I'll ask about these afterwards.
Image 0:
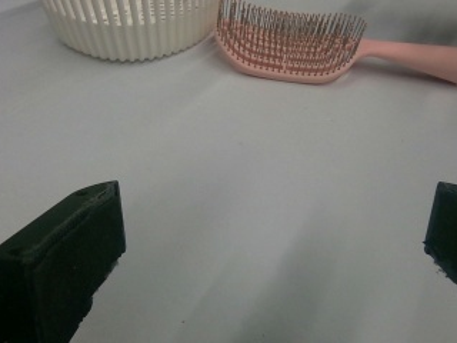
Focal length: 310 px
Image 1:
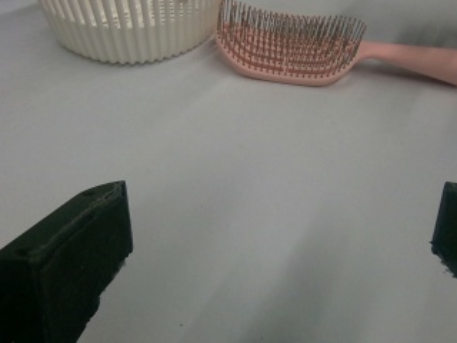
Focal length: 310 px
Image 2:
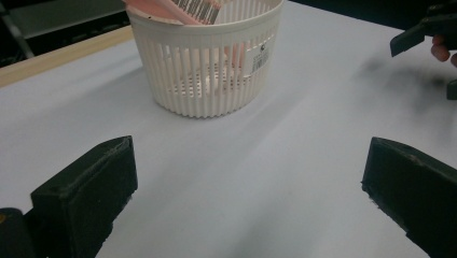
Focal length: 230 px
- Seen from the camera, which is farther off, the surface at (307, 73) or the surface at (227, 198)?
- the surface at (307, 73)
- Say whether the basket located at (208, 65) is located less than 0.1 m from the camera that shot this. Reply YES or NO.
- NO
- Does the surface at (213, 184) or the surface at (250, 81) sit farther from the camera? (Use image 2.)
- the surface at (250, 81)
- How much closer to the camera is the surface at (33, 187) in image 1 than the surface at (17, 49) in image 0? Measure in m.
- 0.072 m
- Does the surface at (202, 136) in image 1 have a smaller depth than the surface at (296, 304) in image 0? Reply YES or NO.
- NO
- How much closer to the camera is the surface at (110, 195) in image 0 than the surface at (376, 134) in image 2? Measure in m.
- 0.167 m
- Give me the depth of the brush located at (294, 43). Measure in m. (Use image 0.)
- 0.265 m
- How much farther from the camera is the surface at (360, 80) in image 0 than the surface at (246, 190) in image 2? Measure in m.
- 0.063 m
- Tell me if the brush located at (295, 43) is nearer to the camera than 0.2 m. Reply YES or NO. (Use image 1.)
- NO
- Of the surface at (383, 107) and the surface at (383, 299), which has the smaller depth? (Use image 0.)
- the surface at (383, 299)
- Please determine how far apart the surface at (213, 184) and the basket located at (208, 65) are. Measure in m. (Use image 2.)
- 0.104 m
